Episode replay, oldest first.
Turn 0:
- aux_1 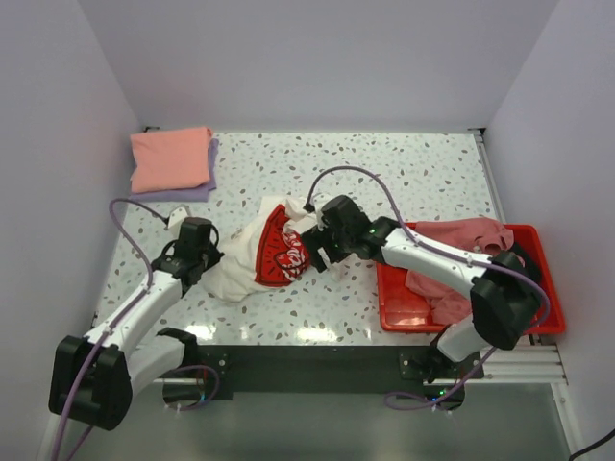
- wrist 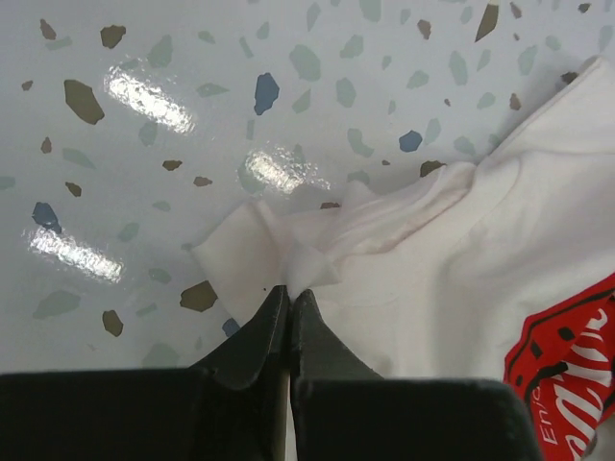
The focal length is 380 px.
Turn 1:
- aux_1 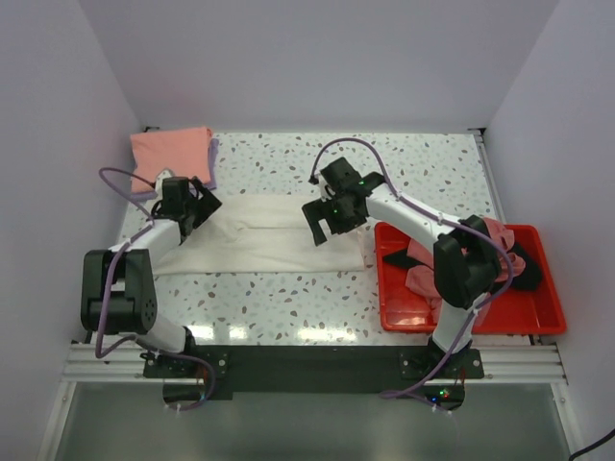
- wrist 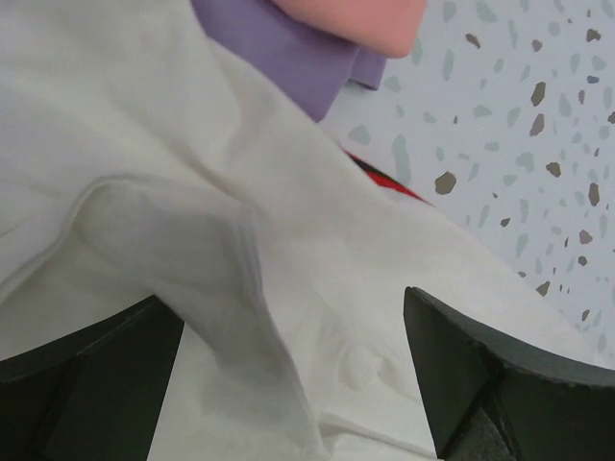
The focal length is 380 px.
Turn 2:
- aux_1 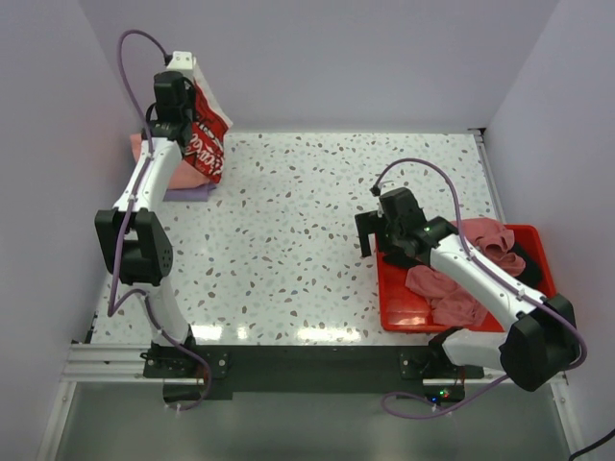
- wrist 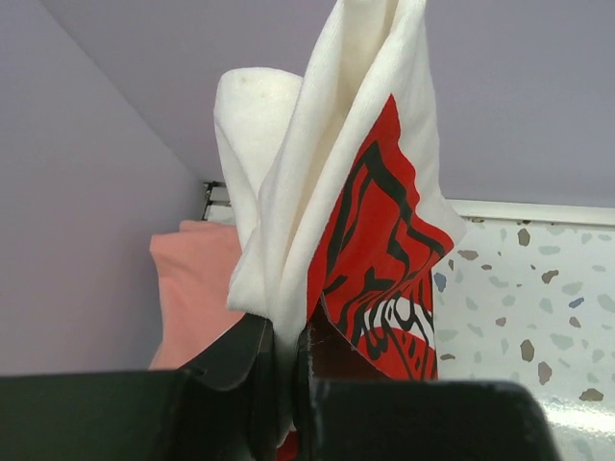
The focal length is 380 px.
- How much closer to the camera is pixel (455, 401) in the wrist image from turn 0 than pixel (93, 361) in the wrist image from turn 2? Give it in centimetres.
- 34.6 centimeters
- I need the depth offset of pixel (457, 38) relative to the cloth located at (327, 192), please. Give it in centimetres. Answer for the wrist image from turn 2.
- Roughly 16.0 centimeters
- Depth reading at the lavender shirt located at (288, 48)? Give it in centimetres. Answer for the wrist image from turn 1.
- Roughly 16.6 centimeters
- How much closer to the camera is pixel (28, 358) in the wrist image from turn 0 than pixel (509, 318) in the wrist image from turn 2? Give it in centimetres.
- 20.0 centimeters
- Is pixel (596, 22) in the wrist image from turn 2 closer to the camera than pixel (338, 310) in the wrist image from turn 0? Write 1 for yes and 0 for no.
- 0
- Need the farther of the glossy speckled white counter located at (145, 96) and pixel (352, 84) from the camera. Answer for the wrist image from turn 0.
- Pixel (352, 84)
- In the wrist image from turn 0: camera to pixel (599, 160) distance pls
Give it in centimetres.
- Roughly 23.3 centimeters
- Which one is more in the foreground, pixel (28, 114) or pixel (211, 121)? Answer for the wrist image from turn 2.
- Pixel (28, 114)
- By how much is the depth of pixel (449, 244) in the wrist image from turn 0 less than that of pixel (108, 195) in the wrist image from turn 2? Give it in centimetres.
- 17.7 centimeters
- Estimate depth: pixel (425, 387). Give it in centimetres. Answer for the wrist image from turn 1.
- Roughly 12.1 centimeters
